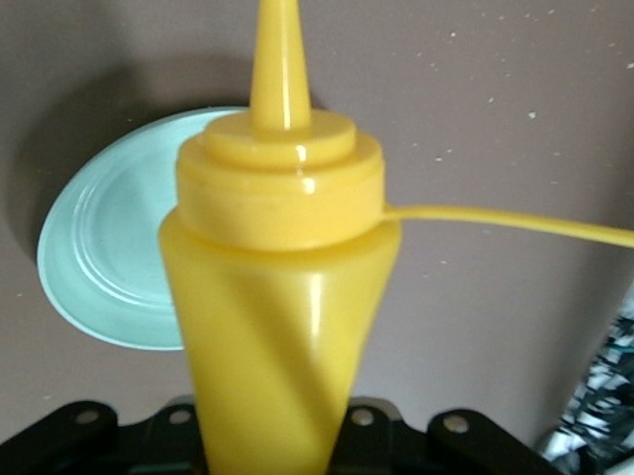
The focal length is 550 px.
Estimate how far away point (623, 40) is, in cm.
39.7
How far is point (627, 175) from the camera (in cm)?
51.7
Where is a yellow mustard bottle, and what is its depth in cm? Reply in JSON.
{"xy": [280, 243], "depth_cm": 9.0}
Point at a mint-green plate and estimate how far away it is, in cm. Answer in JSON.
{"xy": [97, 258], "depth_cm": 33.1}
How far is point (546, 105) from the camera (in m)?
0.41
